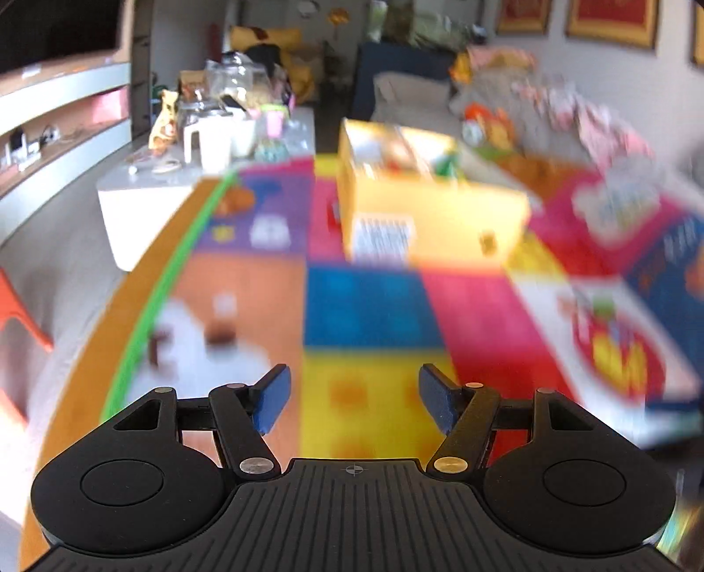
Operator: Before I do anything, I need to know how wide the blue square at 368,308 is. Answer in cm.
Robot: I'd estimate 9.3 cm.
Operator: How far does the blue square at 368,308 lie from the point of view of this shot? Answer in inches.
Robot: It's 9.3 in away.
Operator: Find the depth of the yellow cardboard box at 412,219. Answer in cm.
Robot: It's about 25.3 cm away.
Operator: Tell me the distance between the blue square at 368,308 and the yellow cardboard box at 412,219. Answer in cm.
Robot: It comes to 8.0 cm.
